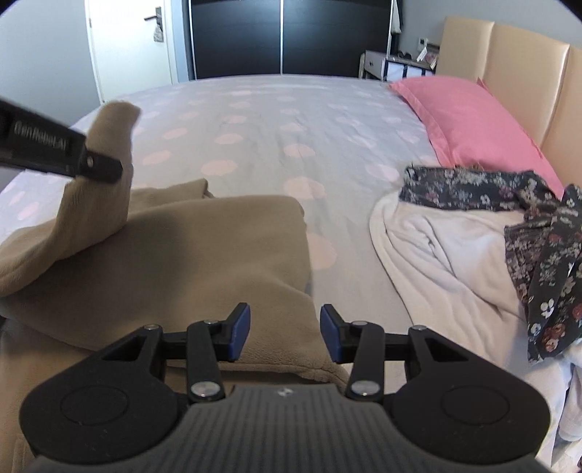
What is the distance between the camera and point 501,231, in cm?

About 29.9 centimetres

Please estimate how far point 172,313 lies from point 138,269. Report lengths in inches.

About 2.5 inches

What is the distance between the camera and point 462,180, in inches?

About 15.9 inches

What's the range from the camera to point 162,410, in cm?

About 4.6 centimetres

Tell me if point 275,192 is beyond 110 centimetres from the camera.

No

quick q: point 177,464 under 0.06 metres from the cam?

Yes

